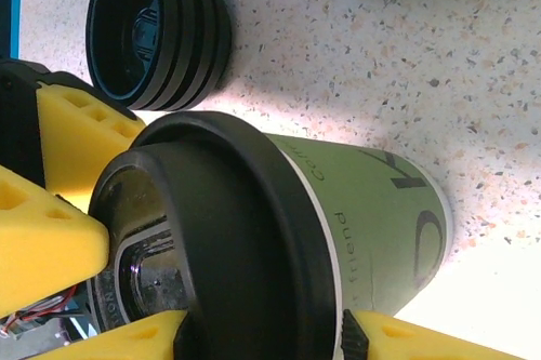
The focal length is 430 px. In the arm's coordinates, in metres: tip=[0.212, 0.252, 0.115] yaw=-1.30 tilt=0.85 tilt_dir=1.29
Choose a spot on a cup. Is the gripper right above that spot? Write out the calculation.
Cup: pixel (370, 224)
Going straight down, the gripper lands at: (269, 331)
Offset right in the image ~ 0.003 m
Offset up in the image ~ 0.020 m
Image right, in the arm's axes = (cos(yaw), sin(yaw)) = (cos(-1.30), sin(-1.30)) = (0.267, -0.964)
Image up, in the arm's axes = (-sin(yaw), cos(yaw)) = (0.964, 0.267)
Move = offset right * image right + offset up * image up = 0.003 * (0.267, -0.964) + 0.020 * (0.964, 0.267) = (0.020, 0.002) m
Goal = tip + move = (0.212, 0.252) + (0.020, 0.002) = (0.232, 0.254) m
Distance to move = sqrt(0.020**2 + 0.002**2) = 0.02010 m
Lined up (within 0.02 m)? 0.02010 >= 0.02, so no
